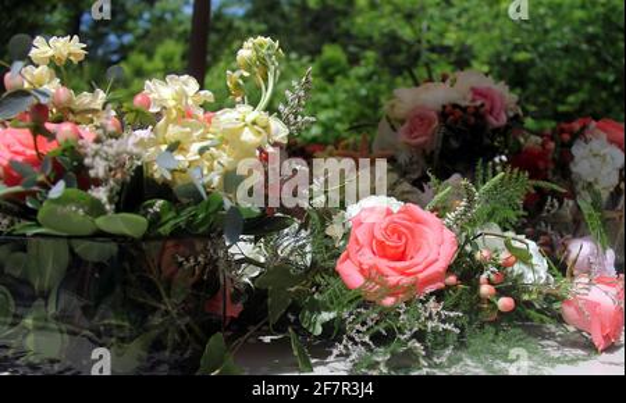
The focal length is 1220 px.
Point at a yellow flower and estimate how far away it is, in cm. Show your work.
Position in the image: (248, 131)
Edge pixels: (214, 124), (287, 135)
Size in the image = √((287 - 214)² + (135 - 124)²) = 74 px
Real size ≈ 5.4 cm
Distance from the camera = focal length · real size / size in the image = 1220 · 5.4 / 74 = 89.0 cm
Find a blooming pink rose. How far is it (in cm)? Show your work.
Position in the image: (397, 253)
Edge pixels: (337, 267), (455, 241)
Size in the image = √((455 - 337)² + (267 - 241)²) = 121 px
Real size ≈ 9.5 cm
Distance from the camera = focal length · real size / size in the image = 1220 · 9.5 / 121 = 95.8 cm
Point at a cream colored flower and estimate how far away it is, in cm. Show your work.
Position in the image: (422, 99)
Edge pixels: (387, 107), (458, 91)
Size in the image = √((458 - 387)² + (107 - 91)²) = 73 px
Real size ≈ 8.1 cm
Distance from the camera = focal length · real size / size in the image = 1220 · 8.1 / 73 = 135.4 cm
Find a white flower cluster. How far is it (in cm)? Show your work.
Position in the image: (111, 164)
Edge pixels: (100, 200), (125, 132)
Size in the image = √((125 - 100)² + (200 - 132)²) = 72 px
Real size ≈ 5.0 cm
Distance from the camera = focal length · real size / size in the image = 1220 · 5.0 / 72 = 84.7 cm
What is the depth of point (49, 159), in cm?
85.5
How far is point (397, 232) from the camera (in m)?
0.970
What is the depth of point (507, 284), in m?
1.034
